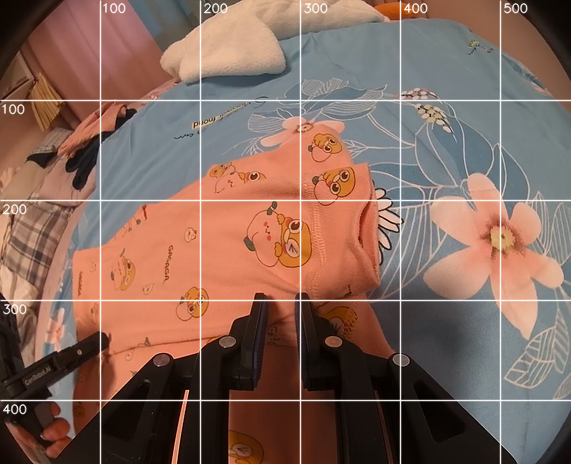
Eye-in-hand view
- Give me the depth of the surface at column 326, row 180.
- 5 inches
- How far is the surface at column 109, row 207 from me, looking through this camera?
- 12 inches
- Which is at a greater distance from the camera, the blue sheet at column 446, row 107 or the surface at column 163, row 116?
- the surface at column 163, row 116
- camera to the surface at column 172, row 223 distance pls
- 7 inches
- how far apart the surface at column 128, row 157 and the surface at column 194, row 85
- 9 inches
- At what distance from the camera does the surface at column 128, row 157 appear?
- 16 inches
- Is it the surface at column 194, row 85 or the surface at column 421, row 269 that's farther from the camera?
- the surface at column 194, row 85
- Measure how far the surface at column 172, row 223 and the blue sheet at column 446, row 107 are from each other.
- 11 inches
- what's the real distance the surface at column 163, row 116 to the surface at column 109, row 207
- 10 inches
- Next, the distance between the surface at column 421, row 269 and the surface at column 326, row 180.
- 3 inches
